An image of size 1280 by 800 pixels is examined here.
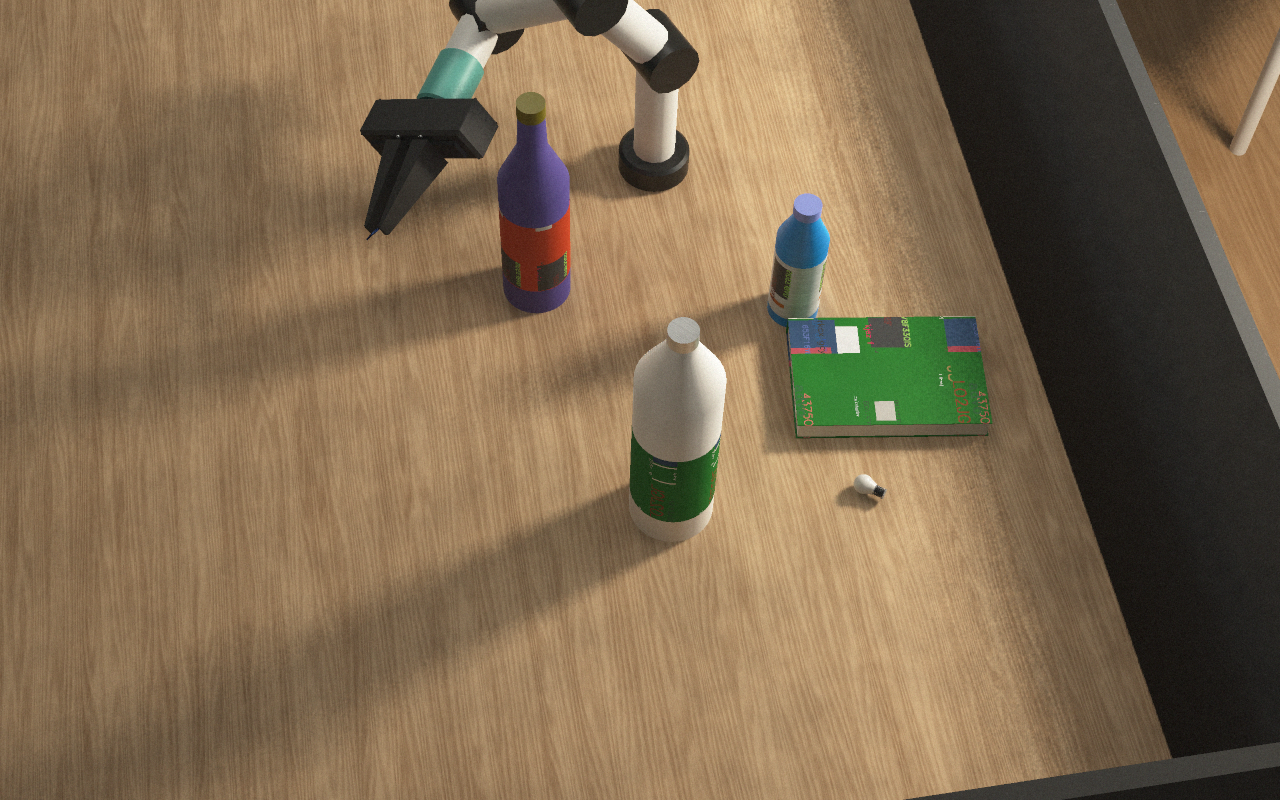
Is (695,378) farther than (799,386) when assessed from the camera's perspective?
No

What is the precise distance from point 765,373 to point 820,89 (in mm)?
433

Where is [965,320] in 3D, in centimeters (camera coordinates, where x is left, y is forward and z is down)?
(-36.0, 210.3, -8.8)

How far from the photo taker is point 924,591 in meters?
1.940

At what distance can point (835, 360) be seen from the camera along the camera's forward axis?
206.8cm

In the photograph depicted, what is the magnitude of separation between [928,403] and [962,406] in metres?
0.036

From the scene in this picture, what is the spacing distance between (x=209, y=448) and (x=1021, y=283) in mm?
1106

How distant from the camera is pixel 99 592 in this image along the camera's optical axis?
1.916m

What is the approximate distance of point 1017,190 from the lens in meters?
2.487

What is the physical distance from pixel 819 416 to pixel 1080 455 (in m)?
0.503

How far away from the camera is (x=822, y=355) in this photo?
2.071m

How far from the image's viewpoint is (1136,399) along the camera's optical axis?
2164 millimetres

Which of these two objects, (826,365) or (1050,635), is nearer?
(1050,635)

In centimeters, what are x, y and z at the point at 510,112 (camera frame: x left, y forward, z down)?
(15.6, 229.3, -34.7)

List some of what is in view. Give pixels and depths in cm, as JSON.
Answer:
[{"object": "bulb", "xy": [868, 486], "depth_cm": 198.8}, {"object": "book", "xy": [887, 377], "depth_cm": 205.7}]

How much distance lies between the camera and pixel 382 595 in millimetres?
1922

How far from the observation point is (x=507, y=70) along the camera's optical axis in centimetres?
233.1

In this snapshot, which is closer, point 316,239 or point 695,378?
point 695,378
